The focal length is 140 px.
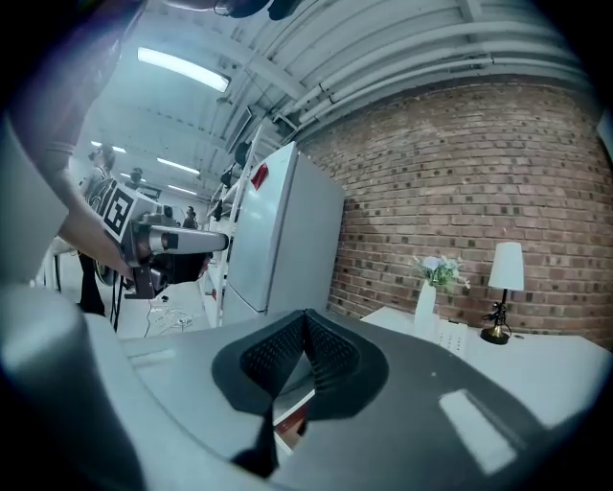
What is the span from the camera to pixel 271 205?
0.67m

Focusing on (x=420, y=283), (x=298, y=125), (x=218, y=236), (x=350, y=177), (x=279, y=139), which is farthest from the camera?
(x=279, y=139)

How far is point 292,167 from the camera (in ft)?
2.19

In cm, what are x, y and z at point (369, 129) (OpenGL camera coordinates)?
(54.4, 99.4, -102.1)

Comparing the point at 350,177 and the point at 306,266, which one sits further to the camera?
the point at 350,177

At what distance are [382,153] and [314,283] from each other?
3.463 ft

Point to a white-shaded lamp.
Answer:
(505, 268)

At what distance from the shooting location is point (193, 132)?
75.32 inches

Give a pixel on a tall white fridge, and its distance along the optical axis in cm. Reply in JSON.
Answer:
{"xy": [287, 231], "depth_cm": 67.8}

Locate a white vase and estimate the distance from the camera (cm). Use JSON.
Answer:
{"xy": [425, 305], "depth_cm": 47.9}

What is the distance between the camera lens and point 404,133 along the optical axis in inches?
31.14

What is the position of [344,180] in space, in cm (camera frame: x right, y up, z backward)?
(31.4, 52.9, -114.9)

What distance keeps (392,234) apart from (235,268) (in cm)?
99.1

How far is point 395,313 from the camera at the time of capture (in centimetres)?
65.2

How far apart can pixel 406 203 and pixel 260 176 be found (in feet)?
2.94

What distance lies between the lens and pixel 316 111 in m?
1.23

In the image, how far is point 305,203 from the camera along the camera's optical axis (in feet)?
2.45

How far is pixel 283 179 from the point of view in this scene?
64.0 cm

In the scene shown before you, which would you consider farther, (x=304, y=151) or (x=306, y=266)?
(x=304, y=151)

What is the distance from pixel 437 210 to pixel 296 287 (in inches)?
34.85
